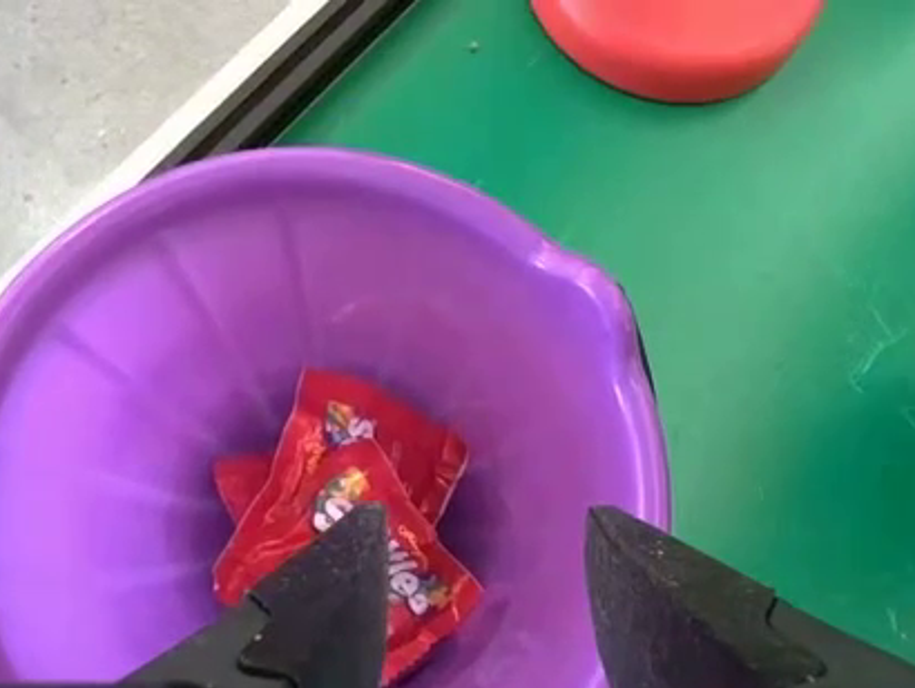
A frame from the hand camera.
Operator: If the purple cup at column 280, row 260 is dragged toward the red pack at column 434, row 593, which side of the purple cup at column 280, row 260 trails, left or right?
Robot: Left
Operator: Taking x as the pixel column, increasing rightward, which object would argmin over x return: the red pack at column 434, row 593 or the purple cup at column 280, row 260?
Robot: The purple cup
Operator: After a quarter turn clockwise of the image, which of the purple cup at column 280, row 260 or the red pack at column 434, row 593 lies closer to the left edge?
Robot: The red pack
